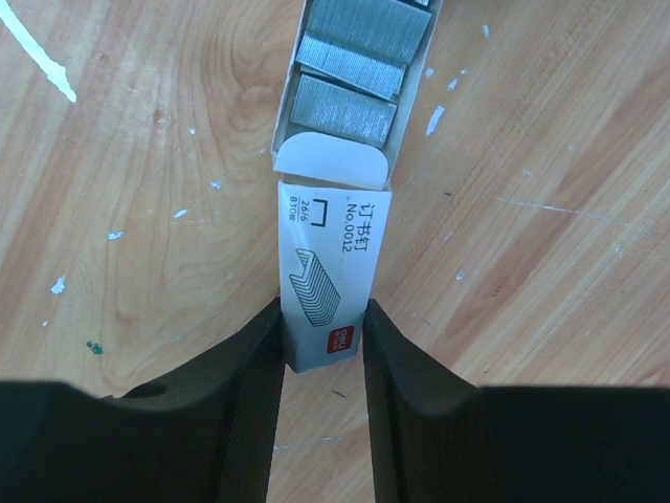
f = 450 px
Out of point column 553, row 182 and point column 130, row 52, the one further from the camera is point column 553, row 182.
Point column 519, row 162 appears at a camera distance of 13.7cm.
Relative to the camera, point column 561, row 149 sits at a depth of 13.6cm.
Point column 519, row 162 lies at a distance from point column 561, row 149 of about 1.3cm.
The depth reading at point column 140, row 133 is 12.3cm.
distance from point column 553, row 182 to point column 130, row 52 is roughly 12.8cm
